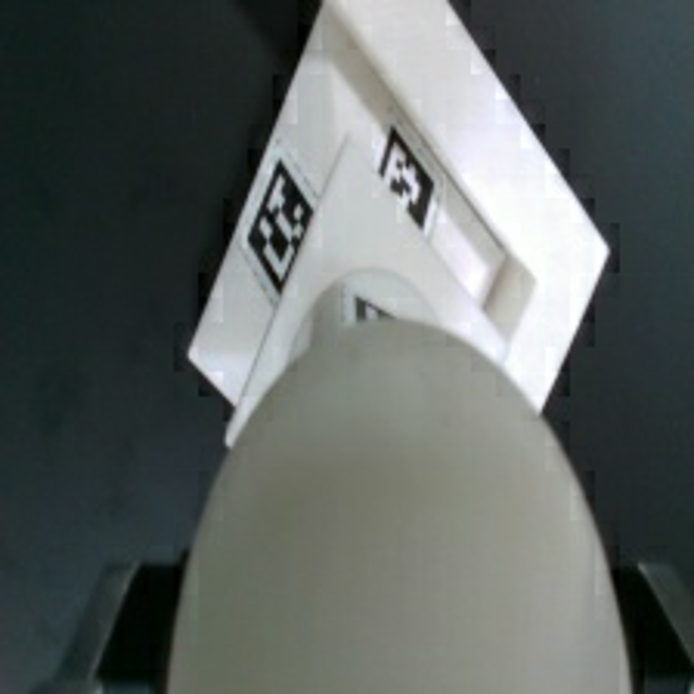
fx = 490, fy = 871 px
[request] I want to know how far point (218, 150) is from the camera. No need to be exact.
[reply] about 18 centimeters
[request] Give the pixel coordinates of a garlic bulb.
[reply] garlic bulb not visible
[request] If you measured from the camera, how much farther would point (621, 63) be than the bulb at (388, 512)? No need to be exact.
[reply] about 13 centimeters
